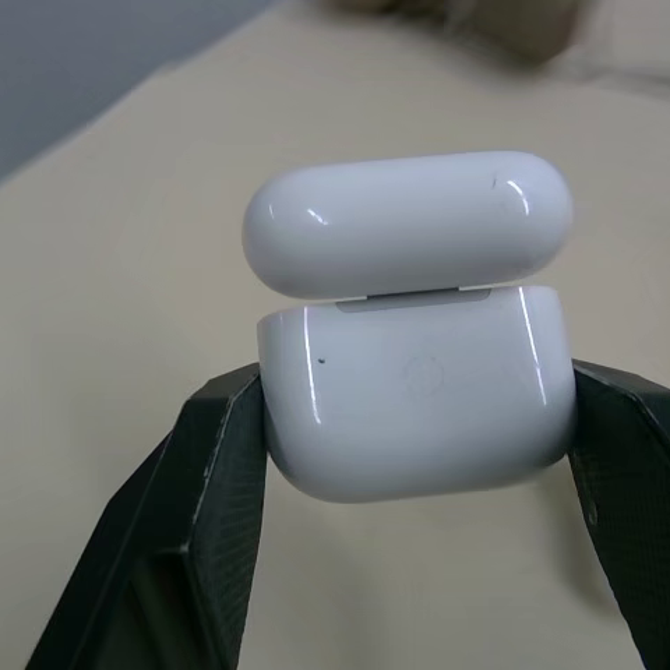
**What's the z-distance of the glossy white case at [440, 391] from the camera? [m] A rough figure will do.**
Around 0.08 meters.

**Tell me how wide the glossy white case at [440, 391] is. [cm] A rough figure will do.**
Just about 3 centimeters.

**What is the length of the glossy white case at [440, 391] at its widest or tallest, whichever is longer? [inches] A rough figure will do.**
I'd put the glossy white case at [440, 391] at 2 inches.

